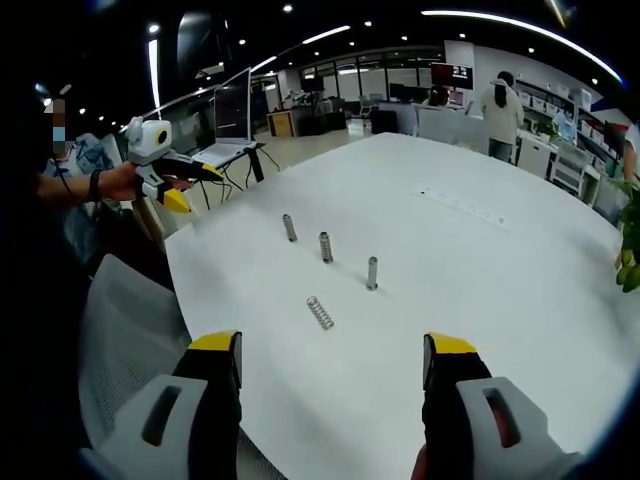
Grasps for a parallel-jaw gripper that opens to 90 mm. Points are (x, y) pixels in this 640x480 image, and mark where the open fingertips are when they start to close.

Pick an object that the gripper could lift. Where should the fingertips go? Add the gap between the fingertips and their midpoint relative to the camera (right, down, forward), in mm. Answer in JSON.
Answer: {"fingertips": [[318, 258], [334, 241]], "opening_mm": 44, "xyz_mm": [-2, 9, 338]}

